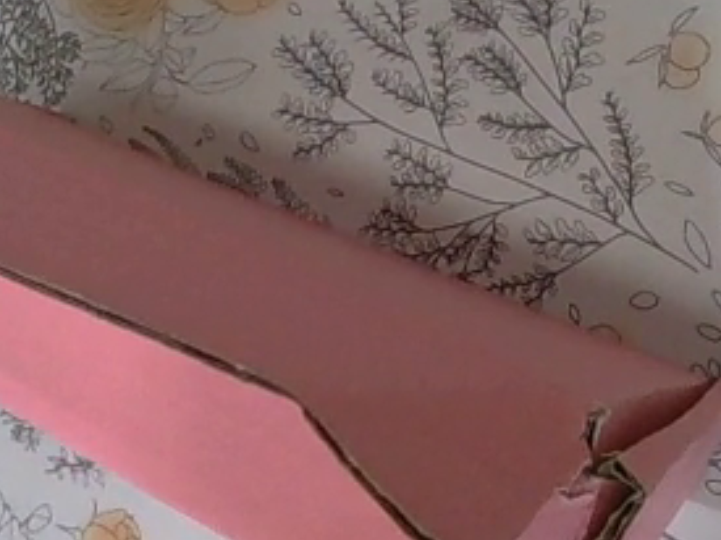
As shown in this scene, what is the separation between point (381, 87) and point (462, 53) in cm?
2.3

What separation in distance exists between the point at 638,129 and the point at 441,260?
56mm

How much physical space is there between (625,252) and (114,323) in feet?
0.465

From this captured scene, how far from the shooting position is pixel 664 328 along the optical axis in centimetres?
22.7

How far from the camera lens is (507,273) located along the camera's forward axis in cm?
24.3

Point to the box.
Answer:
(98, 310)

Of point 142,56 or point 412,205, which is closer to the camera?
point 412,205

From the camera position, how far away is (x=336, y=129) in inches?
10.36

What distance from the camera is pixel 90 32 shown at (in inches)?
11.72

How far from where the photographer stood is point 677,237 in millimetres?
227

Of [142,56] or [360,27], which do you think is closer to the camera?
[360,27]

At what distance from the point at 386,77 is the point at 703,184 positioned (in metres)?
0.083

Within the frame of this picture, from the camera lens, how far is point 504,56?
0.806 ft

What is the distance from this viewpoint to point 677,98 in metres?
0.228

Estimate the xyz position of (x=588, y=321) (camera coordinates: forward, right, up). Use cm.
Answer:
(23.4, 5.3, -1.2)

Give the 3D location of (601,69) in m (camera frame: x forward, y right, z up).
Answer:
(0.236, 0.057, 0.047)

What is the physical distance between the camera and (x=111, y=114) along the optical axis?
293mm

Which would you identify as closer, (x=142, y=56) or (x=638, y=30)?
(x=638, y=30)
